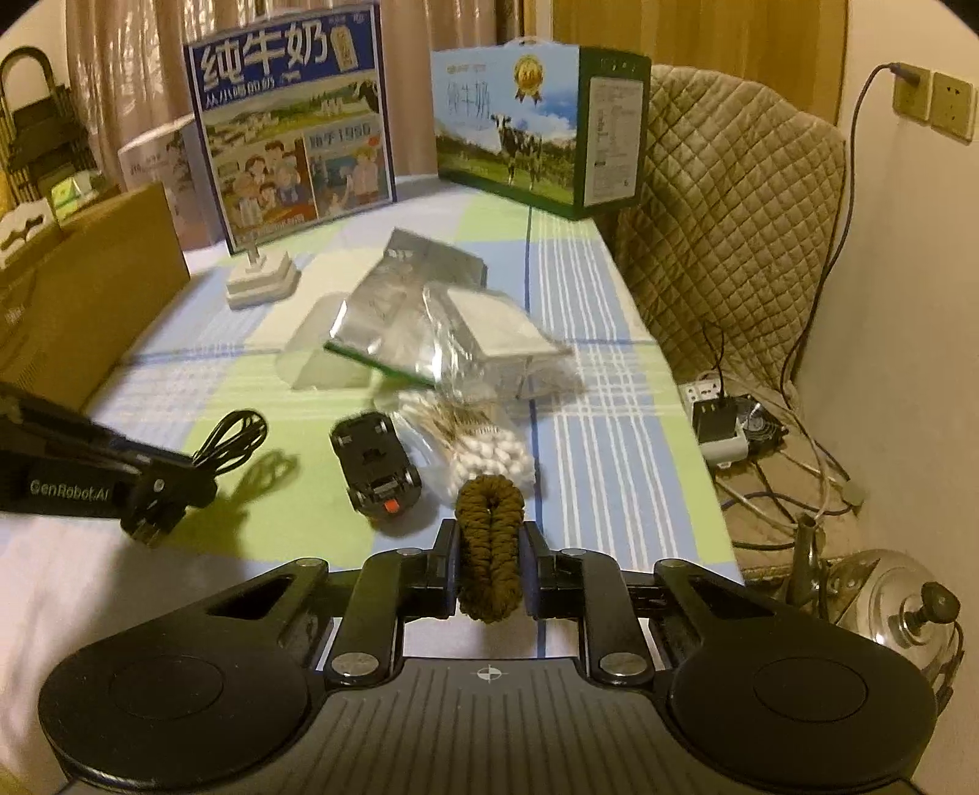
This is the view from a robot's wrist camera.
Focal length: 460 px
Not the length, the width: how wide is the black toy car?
3.2 cm

